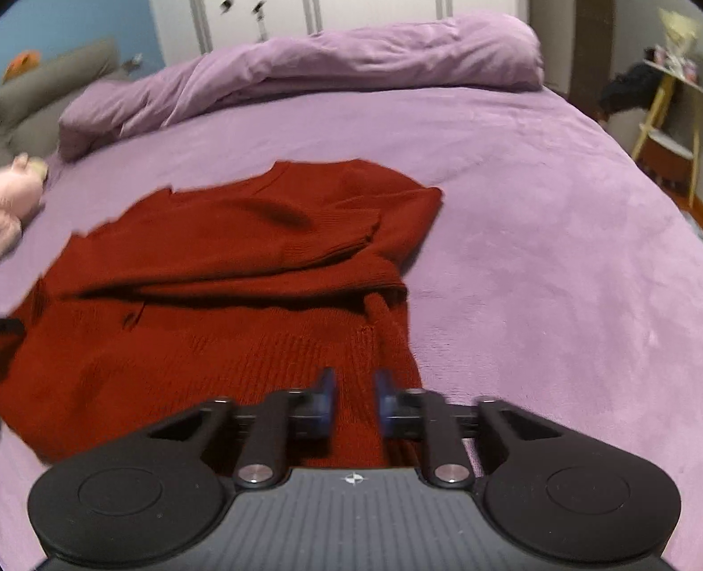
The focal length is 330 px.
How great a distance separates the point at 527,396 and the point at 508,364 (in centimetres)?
2.3

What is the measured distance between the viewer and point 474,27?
2.011ft

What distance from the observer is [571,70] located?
2.35 metres

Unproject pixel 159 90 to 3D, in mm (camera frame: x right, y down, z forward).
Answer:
(-601, -621, 787)

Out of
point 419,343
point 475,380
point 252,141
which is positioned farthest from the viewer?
point 252,141

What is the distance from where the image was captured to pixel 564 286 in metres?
0.21

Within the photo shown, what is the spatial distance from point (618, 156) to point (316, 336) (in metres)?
0.54

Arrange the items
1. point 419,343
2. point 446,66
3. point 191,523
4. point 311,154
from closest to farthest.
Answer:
point 191,523 → point 419,343 → point 311,154 → point 446,66

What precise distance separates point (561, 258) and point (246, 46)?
0.96m

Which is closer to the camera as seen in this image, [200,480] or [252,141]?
[200,480]

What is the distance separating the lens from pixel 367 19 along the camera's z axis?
5.032 ft

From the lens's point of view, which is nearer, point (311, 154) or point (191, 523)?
point (191, 523)

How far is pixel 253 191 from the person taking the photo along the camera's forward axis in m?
0.36

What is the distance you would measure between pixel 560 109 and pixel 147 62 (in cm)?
255.8

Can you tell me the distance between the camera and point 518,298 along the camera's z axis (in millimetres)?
204

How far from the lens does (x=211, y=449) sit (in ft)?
0.21

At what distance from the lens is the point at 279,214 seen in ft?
0.96

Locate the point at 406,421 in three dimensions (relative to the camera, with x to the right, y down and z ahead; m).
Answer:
(0.016, 0.039, 0.090)

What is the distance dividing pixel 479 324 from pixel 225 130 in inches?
25.65

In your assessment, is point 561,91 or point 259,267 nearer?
point 259,267

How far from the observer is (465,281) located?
0.732 ft

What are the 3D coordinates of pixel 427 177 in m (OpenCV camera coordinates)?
(0.081, -0.117, 0.339)

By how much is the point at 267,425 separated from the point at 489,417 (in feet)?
0.19
